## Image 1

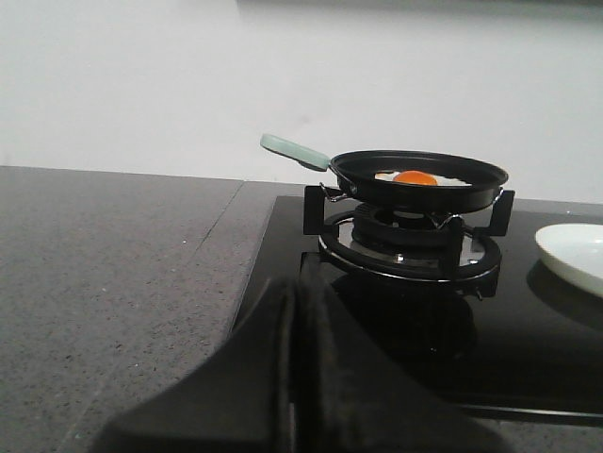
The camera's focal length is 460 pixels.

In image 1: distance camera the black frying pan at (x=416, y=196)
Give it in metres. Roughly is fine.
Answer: Roughly 0.38 m
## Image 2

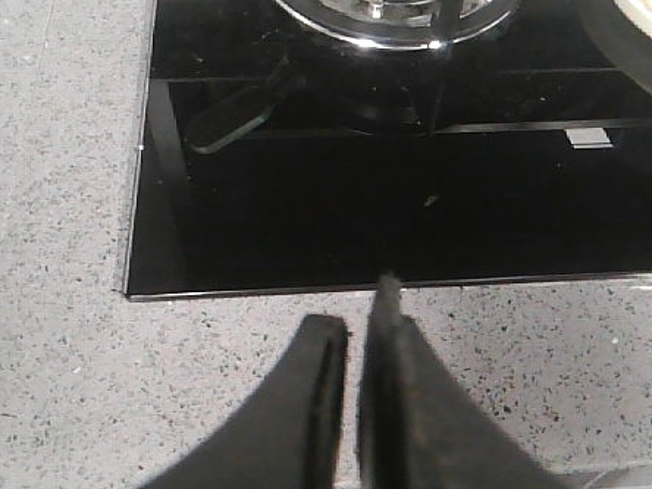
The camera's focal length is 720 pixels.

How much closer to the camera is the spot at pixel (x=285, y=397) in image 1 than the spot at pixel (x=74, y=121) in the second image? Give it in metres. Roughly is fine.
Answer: 0.31 m
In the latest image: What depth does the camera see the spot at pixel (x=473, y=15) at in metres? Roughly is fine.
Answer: Roughly 0.42 m
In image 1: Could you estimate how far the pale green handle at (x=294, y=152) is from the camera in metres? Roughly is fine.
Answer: Roughly 0.38 m
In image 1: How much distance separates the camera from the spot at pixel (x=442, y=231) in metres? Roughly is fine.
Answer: Roughly 0.40 m
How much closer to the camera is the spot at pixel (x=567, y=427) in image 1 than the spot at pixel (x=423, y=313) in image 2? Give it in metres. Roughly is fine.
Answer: 0.09 m
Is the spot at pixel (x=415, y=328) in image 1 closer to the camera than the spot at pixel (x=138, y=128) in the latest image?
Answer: Yes
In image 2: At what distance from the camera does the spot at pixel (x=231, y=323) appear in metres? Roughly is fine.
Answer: Roughly 0.33 m
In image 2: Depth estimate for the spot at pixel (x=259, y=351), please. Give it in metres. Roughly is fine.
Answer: Roughly 0.32 m
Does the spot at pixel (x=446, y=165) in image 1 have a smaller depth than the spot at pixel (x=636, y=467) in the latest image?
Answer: No
